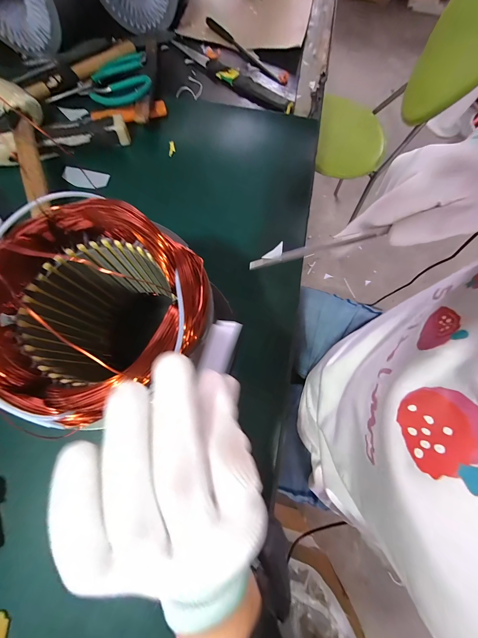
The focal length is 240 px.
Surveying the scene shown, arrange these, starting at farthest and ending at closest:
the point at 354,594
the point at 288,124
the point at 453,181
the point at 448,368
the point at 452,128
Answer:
the point at 452,128
the point at 354,594
the point at 288,124
the point at 448,368
the point at 453,181

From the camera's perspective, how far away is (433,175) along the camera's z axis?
0.167 m

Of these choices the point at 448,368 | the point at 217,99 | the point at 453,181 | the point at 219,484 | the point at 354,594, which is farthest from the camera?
the point at 354,594

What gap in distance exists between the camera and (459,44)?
1.801 ft

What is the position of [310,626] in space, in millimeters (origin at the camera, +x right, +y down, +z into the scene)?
(180, 779, 617)

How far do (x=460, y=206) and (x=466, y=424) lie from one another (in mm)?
154

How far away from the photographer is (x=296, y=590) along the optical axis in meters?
0.504

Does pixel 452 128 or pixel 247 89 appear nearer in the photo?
pixel 247 89

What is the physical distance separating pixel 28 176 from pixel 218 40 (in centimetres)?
45.3

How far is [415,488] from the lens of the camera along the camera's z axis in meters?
0.179

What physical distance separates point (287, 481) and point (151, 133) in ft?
2.173

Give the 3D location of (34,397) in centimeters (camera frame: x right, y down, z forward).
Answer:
(-12.2, 4.7, 14.5)

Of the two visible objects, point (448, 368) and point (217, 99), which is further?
point (217, 99)

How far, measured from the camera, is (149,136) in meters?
0.417

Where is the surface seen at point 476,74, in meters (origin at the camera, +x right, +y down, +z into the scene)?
(0.578, -0.594, 0.592)

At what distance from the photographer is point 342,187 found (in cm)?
130.1

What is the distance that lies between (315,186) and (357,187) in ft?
0.704

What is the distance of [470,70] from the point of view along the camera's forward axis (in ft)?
1.951

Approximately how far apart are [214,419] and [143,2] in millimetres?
719

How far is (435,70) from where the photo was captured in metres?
0.605

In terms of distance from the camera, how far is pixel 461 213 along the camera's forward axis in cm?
17.2

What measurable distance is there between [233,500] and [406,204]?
21.6cm
